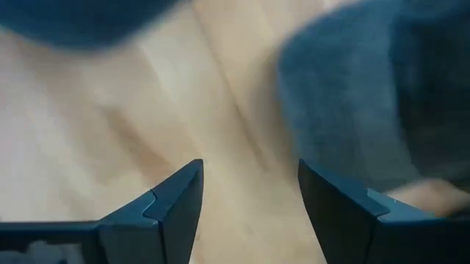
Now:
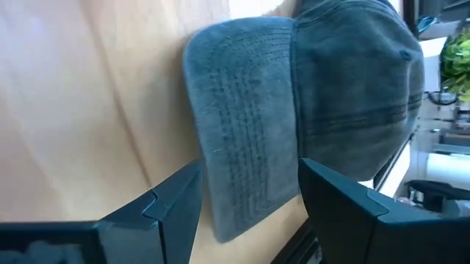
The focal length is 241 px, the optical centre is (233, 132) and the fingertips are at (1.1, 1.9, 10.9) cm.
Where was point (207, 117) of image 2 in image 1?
[294, 106]
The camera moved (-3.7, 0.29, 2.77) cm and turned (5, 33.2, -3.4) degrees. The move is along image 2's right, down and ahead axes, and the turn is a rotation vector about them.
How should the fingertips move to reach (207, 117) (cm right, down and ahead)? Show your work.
Match in image 1: (294, 106)
Lens distortion: small
With the camera's turn undone = (294, 106) rotated by (-5, -33.2, 3.4) degrees = (151, 127)
Shift in x = 151 - 207 = -56 px
Pixels from centre = 151 - 233 = -82 px
Depth = (focal length * move right - pixels from centre * move ahead) / shift = (241 * (-3.7) - (-82) * 2.77) / (-56) = (-891.7 - (-227.14)) / (-56) = -664.56 / (-56) = 11.9 cm
Right of the camera = (x - centre x) * depth / focal length = (207 - 233) * 11.9 / 241 = -1.3 cm
Down from the camera = (y - centre y) * depth / focal length = (117 - 132) * 11.9 / 241 = -0.7 cm
Offset = (right, down, depth) - fingertips = (-1.3, -0.7, 11.9) - (1.1, 1.9, 10.9) = (-2.4, -2.6, 1.0) cm
Between the fingers? no
